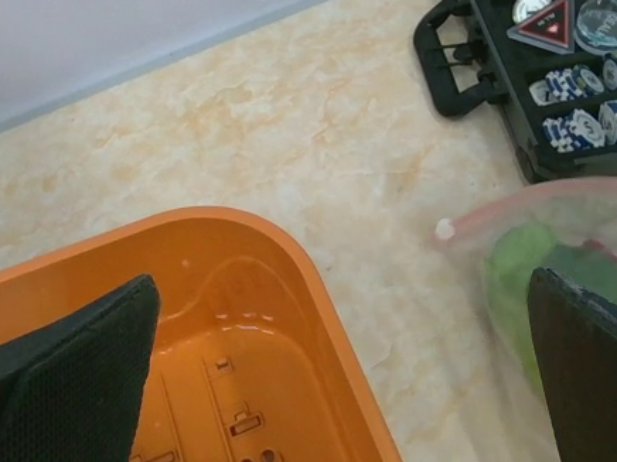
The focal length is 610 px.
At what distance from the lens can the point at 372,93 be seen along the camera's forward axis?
612 millimetres

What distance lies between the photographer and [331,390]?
16.06 inches

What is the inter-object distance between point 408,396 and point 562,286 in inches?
13.82

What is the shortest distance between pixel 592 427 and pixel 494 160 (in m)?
0.474

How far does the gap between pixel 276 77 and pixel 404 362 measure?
0.329 m

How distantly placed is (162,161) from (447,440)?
363 mm

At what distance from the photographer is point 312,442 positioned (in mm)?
434

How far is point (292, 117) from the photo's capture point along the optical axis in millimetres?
609

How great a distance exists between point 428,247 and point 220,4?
36.6 centimetres

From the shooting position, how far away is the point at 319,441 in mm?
434

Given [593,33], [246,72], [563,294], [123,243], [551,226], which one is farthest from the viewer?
[246,72]

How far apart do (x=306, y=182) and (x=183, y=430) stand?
9.38 inches

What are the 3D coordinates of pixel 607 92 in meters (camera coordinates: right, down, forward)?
(0.263, -0.121, 0.514)

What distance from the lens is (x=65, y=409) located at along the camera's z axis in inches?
3.99

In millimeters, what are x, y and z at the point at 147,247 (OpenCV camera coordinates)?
(-95, 10, 373)

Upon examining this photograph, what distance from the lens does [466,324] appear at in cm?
48.2

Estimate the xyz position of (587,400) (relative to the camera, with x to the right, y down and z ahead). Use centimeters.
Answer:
(5.1, 3.1, 11.0)

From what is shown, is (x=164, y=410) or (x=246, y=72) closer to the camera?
(x=164, y=410)

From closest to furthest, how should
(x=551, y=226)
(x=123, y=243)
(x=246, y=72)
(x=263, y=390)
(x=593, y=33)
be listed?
1. (x=123, y=243)
2. (x=551, y=226)
3. (x=263, y=390)
4. (x=593, y=33)
5. (x=246, y=72)

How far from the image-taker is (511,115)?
0.539 m

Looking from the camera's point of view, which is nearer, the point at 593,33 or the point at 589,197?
the point at 589,197

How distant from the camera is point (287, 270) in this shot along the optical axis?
360 millimetres

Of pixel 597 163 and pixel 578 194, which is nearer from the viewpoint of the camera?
pixel 578 194
